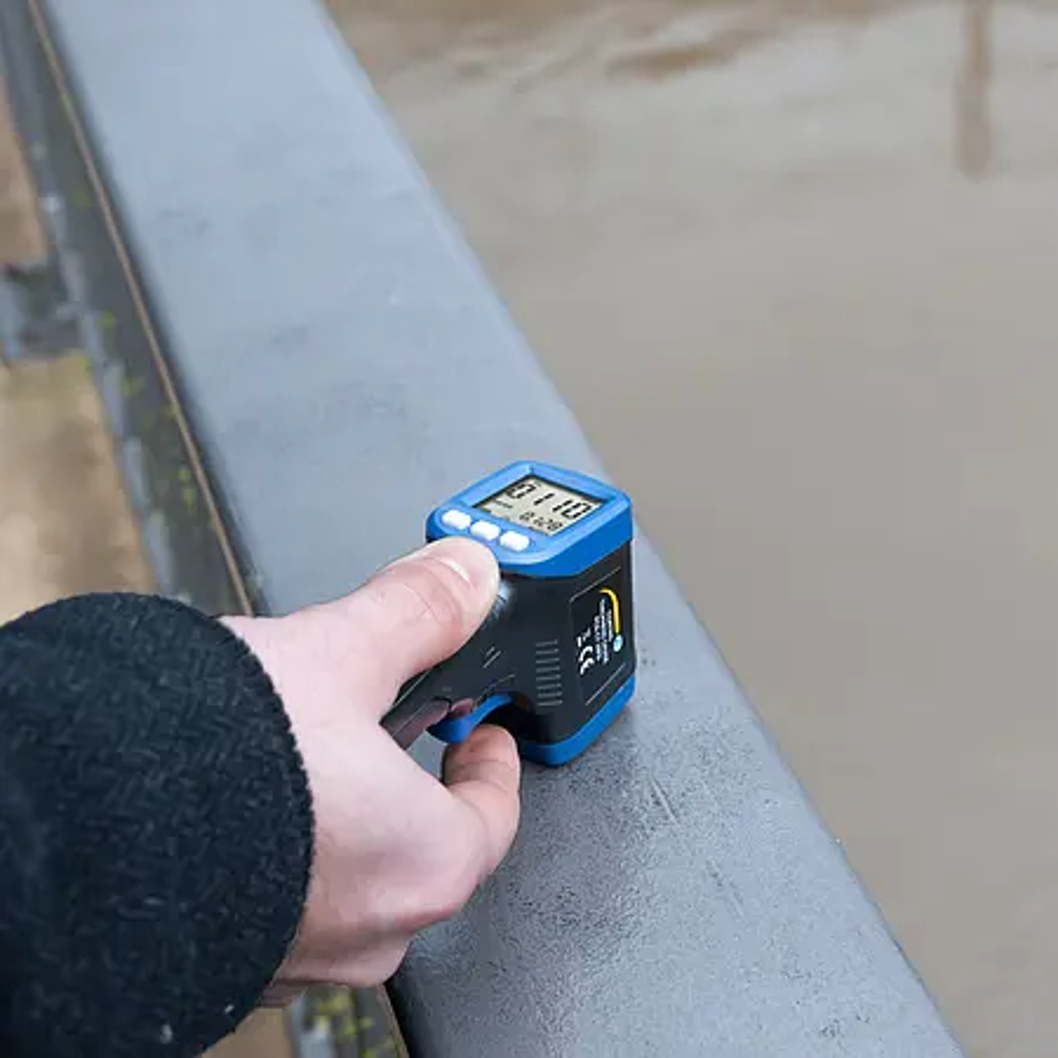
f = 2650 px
How wide must the gripper open to fit around the handheld measuring device at (537, 617)? Use a full sentence.
To grasp the handheld measuring device at (537, 617), the gripper must open about 5.4 centimetres.
Along whichever side is longest, how long is the lcd display screen at (539, 504)? Use a full sentence.
Taking its longest dimension, the lcd display screen at (539, 504) measures about 2.9 centimetres.
In the actual world, the device trigger at (469, 720) is how far from the lcd display screen at (539, 504)? Use a full sentence.
The distance separating the device trigger at (469, 720) and the lcd display screen at (539, 504) is roughly 5.6 centimetres.
